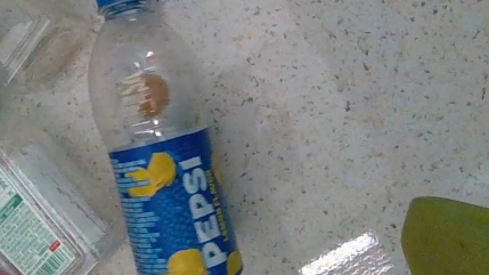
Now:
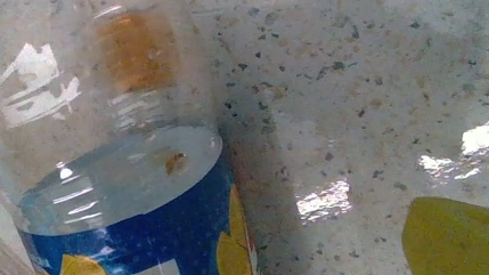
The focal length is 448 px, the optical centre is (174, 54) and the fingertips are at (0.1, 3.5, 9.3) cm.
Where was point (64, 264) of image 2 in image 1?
[152, 158]
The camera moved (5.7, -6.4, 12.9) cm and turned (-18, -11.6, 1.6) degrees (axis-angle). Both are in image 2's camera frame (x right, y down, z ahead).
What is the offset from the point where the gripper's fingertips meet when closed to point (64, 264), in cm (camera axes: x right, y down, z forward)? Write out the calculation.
Same point in image 1: (152, 158)
Lens distortion: small
Without the rotation = (152, 158) rotated by (18, 11.6, -1.6) degrees = (244, 15)
Shift in y = 15 − 264 = -249 px
Pixels from centre = 15 − 54 = -39 px
Depth = (focal length × move down − pixels from centre × move ahead) ÷ shift = (448 × (-6.4) − (-39) × 12.9) ÷ (-249) = (-2867.2 − (-503.1)) ÷ (-249) = -2364.1 ÷ (-249) = 9.5 cm
Right of the camera = (x − centre x) × depth ÷ focal length = (64 − 174) × 9.5 ÷ 448 = -2.3 cm
Down from the camera = (y − centre y) × depth ÷ focal length = (264 − 54) × 9.5 ÷ 448 = 4.5 cm
Offset = (right, down, depth) − fingertips = (-2.3, 4.5, 9.5) − (0.1, 3.5, 9.3) = (-2.4, 1.0, 0.2) cm
Would closing now pinch that exact spot? maybe
